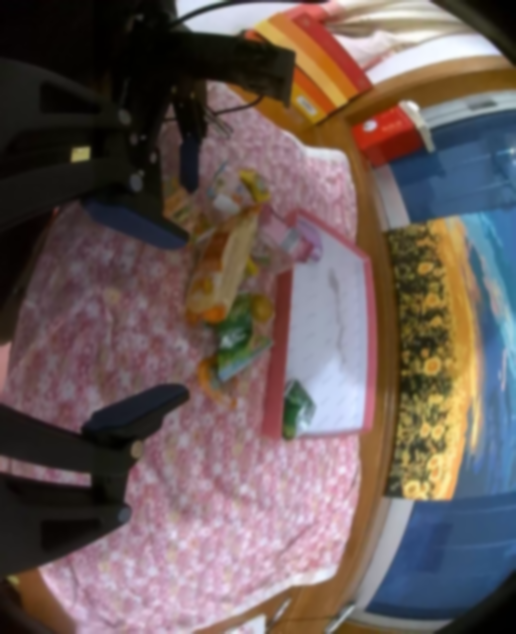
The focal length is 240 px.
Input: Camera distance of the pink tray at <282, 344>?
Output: About 242 mm from the camera.
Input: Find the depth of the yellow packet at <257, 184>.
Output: Roughly 269 mm from the viewpoint.
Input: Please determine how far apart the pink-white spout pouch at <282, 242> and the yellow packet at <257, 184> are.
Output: Close to 124 mm.
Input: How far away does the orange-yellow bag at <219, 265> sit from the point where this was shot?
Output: About 172 mm.
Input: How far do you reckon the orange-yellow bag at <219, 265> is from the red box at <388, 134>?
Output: Around 649 mm.
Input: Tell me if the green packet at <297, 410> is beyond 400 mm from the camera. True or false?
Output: False
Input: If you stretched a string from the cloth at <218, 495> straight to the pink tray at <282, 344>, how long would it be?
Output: It's about 163 mm.
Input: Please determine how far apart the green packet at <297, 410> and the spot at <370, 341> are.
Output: I get 191 mm.
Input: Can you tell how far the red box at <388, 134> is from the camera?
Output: I'd say 431 mm.
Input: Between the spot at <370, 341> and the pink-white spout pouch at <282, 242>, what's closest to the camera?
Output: the pink-white spout pouch at <282, 242>
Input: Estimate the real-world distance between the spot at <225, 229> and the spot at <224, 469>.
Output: About 210 mm apart.
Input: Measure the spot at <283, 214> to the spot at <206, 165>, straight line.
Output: Somewhere around 127 mm.
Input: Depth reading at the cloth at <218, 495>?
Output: 181 mm from the camera.
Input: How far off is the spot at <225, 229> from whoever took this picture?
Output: The camera is 184 mm from the spot at <225, 229>.
